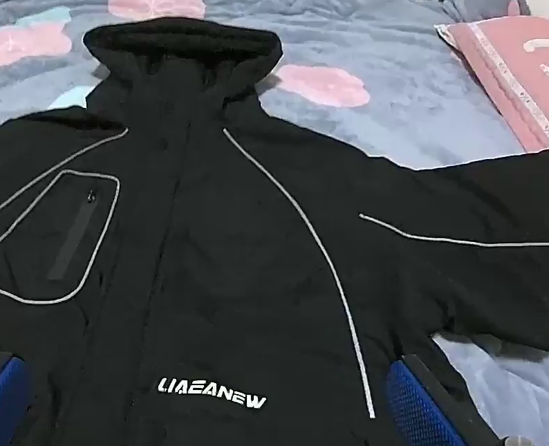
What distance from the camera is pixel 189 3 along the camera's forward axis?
31.84 inches

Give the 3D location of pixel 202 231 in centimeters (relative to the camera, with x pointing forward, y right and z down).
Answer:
(37.7, -6.4, 0.8)

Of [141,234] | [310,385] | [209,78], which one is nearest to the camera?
[310,385]

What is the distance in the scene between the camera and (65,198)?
14.89 inches

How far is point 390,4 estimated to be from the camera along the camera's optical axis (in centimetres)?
89.5

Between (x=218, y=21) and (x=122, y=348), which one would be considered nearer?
(x=122, y=348)

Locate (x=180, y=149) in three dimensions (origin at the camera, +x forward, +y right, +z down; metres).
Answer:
(0.454, -0.102, -0.082)

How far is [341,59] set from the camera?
71.0 cm

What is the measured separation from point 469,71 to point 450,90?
13.0cm

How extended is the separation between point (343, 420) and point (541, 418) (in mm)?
192

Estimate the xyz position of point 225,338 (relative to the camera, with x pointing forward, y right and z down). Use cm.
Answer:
(29.3, -3.4, 8.2)

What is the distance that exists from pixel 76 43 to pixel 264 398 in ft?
2.222

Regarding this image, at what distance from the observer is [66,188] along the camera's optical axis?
38.8cm

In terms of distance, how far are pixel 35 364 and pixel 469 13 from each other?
107.7 centimetres

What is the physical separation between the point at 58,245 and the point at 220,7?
676mm

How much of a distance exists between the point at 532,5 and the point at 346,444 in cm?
103.4

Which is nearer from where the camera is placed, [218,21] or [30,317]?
[30,317]

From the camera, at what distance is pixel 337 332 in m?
0.310

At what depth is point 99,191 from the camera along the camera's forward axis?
0.394m

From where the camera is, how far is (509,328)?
31.2cm

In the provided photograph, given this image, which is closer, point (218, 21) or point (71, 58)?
point (71, 58)

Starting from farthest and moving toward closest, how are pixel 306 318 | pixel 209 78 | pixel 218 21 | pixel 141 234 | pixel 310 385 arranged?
pixel 218 21 → pixel 209 78 → pixel 141 234 → pixel 306 318 → pixel 310 385

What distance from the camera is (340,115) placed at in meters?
0.575
